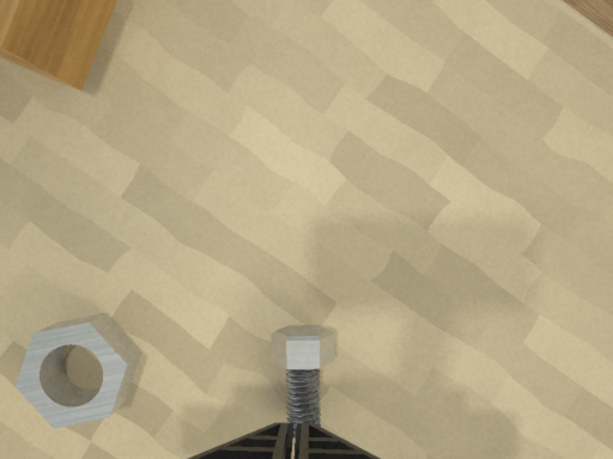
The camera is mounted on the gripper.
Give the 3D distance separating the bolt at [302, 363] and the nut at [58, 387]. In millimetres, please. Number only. 84
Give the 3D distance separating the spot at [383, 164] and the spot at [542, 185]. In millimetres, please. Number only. 58
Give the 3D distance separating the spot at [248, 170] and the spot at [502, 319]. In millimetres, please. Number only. 106
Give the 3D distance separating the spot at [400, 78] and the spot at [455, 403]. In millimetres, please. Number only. 119
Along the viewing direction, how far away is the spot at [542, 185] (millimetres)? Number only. 195
